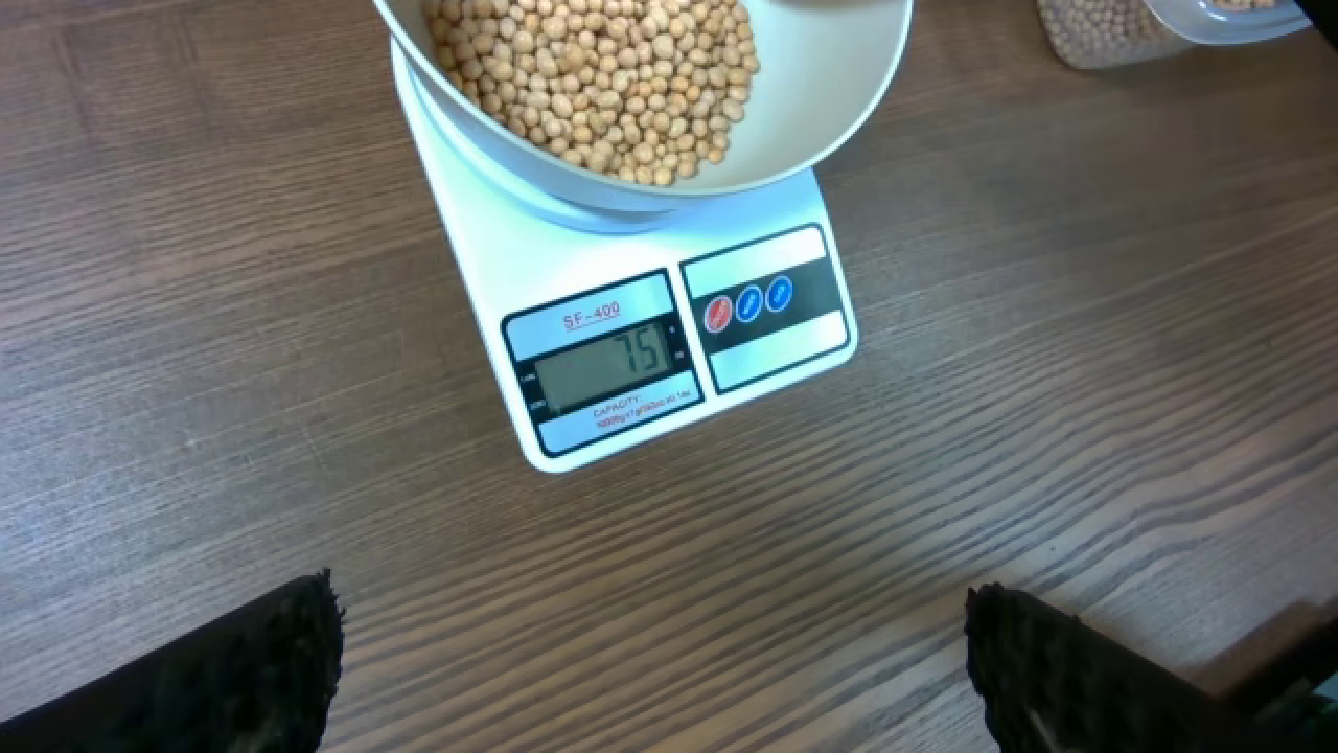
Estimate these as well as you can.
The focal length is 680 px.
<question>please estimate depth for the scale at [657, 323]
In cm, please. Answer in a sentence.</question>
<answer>Along the camera's viewing axis, the scale at [657, 323] is 26.4 cm out.</answer>
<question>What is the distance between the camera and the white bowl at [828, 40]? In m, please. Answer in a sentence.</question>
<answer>Seen from the camera, the white bowl at [828, 40] lies at a depth of 0.235 m.</answer>
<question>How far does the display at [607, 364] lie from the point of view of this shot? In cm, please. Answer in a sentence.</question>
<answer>The range from the camera to the display at [607, 364] is 25.8 cm.</answer>
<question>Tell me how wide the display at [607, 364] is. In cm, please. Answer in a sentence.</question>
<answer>The width of the display at [607, 364] is 1.9 cm.</answer>
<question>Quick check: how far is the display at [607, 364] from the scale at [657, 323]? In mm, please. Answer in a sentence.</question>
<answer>Taking depth into account, the display at [607, 364] and the scale at [657, 323] are 26 mm apart.</answer>
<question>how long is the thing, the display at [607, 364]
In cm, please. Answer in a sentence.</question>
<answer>The physical length of the display at [607, 364] comes to roughly 5.1 cm.</answer>
